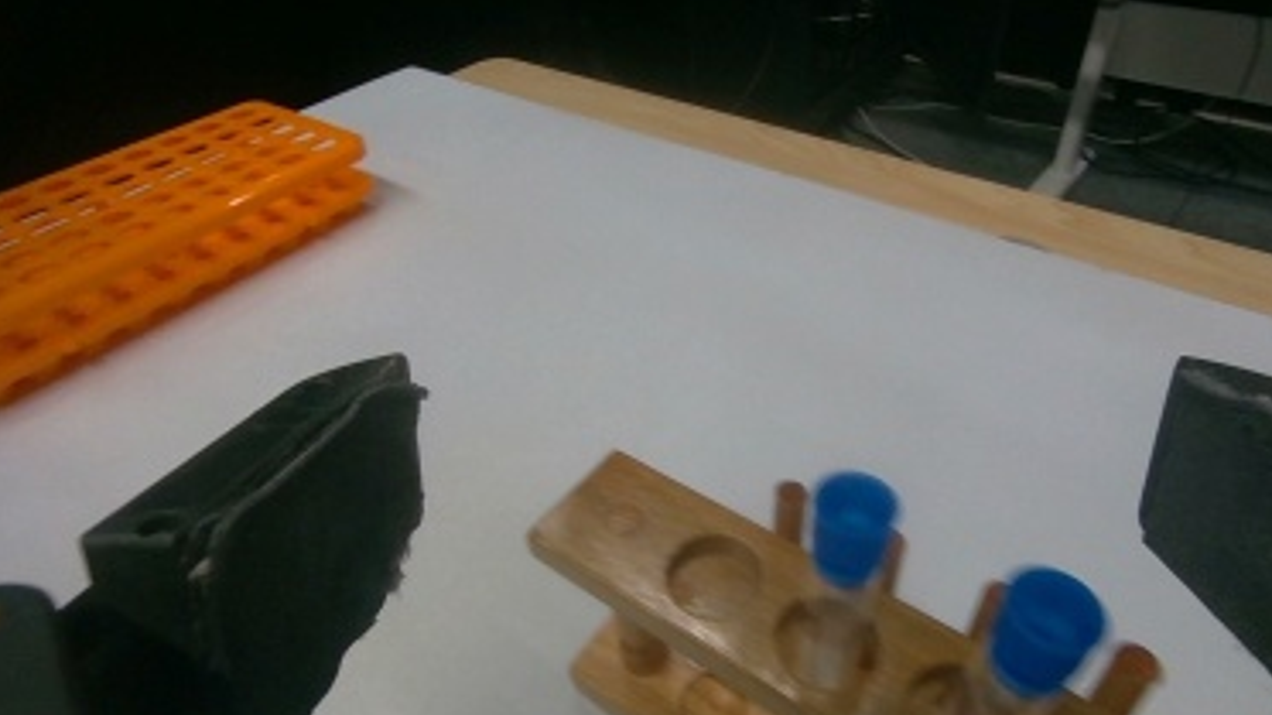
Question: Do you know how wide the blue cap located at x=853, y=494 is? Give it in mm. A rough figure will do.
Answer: around 14 millimetres

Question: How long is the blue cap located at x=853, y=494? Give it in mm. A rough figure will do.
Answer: around 22 millimetres

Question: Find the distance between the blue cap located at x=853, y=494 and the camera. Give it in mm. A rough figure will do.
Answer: around 141 millimetres

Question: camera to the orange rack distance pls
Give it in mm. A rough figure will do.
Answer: around 376 millimetres

